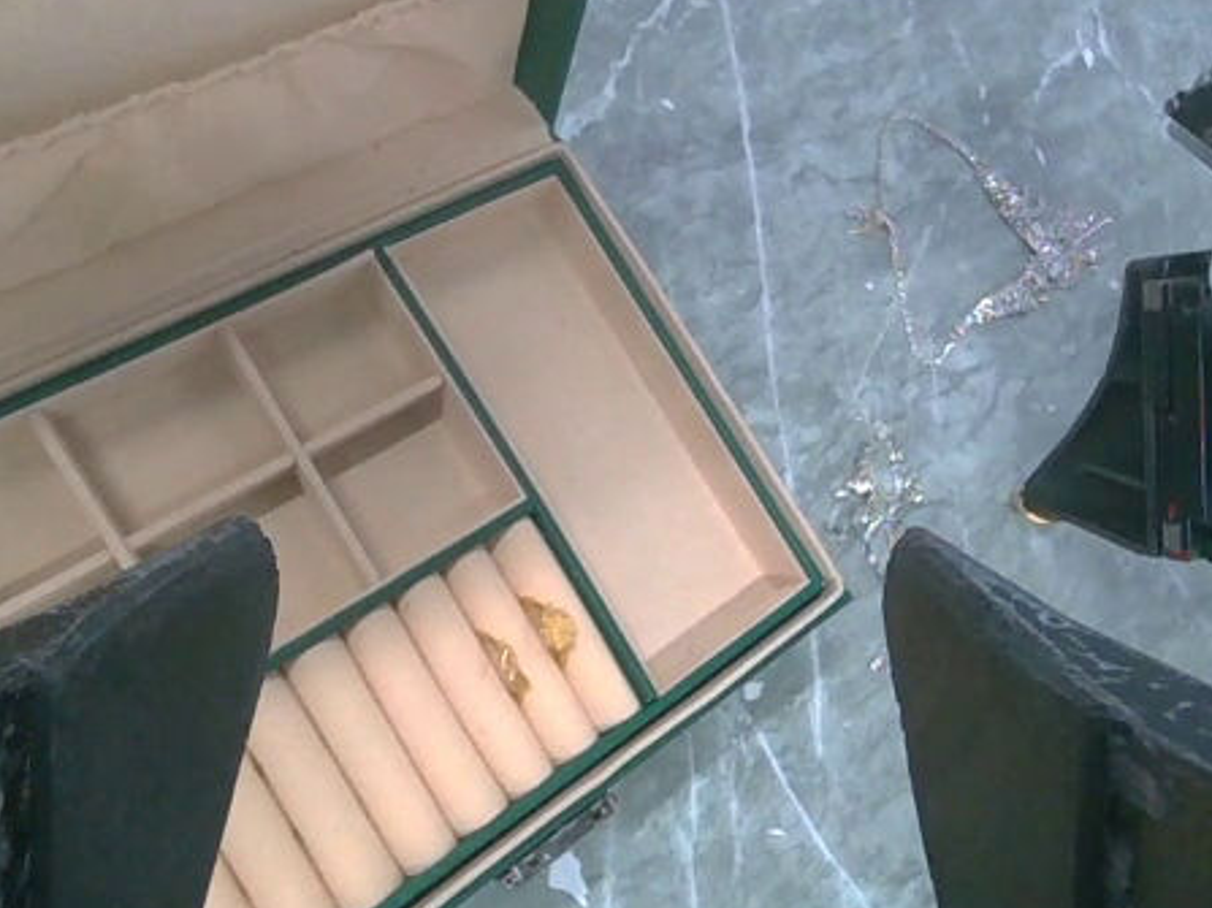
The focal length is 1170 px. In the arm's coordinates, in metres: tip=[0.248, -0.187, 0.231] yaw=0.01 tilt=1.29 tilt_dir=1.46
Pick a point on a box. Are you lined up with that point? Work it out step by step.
Box: at (23, 52)
Spot straight below the gripper: (339, 698)
Offset right in the picture ≈ -0.090 m
Offset up in the picture ≈ 0.116 m
Picture right, in the arm's axes = (cos(yaw), sin(yaw)) = (cos(0.01), sin(0.01)) = (1.000, 0.010)
Picture up, in the arm's axes = (-sin(yaw), cos(yaw)) = (-0.010, 1.000)
Move = offset right × picture right + offset up × picture up = -0.090 × (1.000, 0.010) + 0.116 × (-0.010, 1.000) = (-0.091, 0.115) m
New position = tip + move = (0.248, -0.187) + (-0.091, 0.115) = (0.157, -0.072) m
Length of the move = √((-0.091)² + 0.115²) = 0.147 m
Lined up (within 0.02 m)? 0.147 ≥ 0.02, so no
